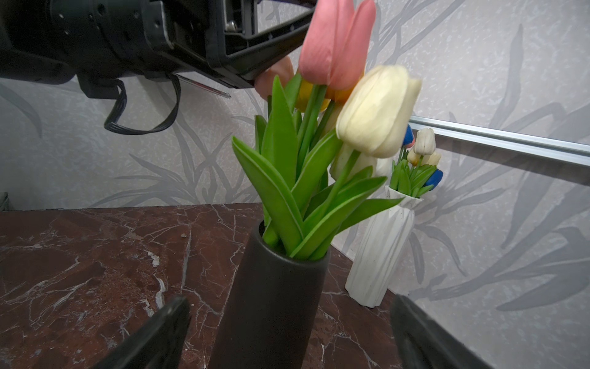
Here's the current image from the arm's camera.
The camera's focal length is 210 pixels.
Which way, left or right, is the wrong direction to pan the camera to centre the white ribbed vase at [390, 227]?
Left.
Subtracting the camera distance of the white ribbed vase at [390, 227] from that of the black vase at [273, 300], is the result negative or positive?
Negative.
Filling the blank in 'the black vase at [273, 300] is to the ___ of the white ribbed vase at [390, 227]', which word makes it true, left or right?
Left.
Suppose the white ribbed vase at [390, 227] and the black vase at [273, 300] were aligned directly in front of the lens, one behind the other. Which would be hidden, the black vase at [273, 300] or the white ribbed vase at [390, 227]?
The white ribbed vase.
